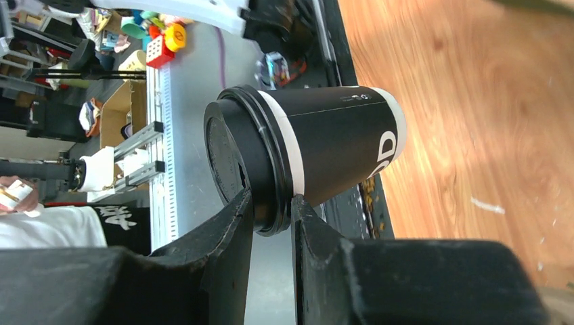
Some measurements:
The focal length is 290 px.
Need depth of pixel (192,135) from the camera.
69.7 cm
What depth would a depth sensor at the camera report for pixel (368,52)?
43.6 cm
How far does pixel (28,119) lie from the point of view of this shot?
339.7 cm
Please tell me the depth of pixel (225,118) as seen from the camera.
14.3 cm
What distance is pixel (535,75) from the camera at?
31.0 cm
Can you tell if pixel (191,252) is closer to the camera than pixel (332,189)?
yep
